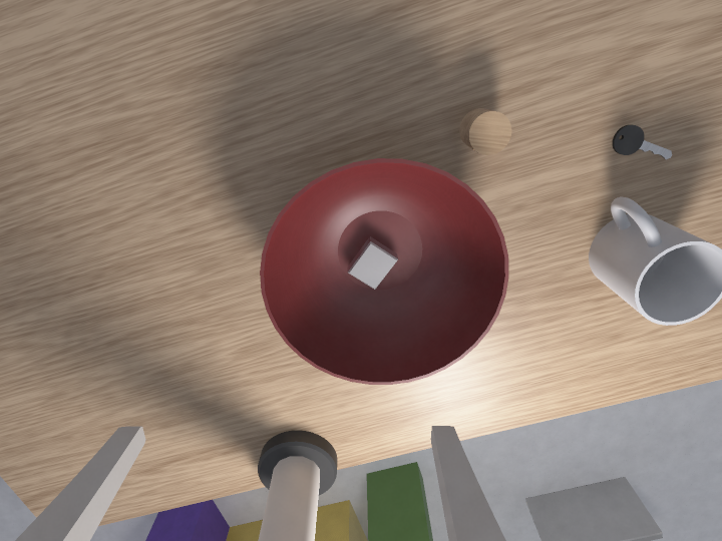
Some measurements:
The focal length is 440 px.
I'm wondering how far the cylinder near column 485, row 130 is from the mug near column 669, row 279. Report lengths in cm.
about 22.6 cm
How far from the spot at pixel column 523, row 534 is the block near column 372, row 262, in cm?
about 207.6 cm
Estimate the camera's range to the spot at pixel column 346, row 326. Report lengths in cm.
about 41.8 cm
The block near column 372, row 262: more than 20 cm from the lens or not? Write 1 for yes and 0 for no.
1
Need depth of the bowl near column 413, row 297 from the camera. Report lengths in cm.
about 42.6 cm
Of the two, the spot at pixel column 658, row 264 and the cylinder near column 485, row 130, which one is farther back?
the spot at pixel column 658, row 264
In this picture, how far from the camera is the mug near column 669, row 279, in cm?
about 40.3 cm
